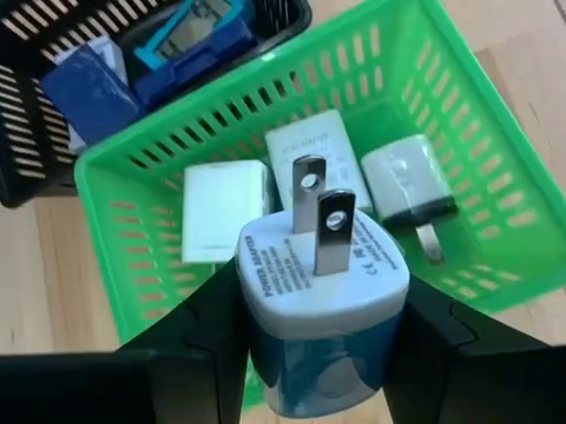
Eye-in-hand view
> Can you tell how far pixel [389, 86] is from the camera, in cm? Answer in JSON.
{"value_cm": 17.7}
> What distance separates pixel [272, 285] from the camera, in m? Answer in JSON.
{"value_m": 0.067}
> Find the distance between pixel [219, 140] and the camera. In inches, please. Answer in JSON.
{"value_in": 6.8}
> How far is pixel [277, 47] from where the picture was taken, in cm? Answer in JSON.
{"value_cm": 14.5}
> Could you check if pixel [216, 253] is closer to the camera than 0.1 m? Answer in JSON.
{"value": false}
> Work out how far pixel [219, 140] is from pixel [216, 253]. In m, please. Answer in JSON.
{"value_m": 0.050}
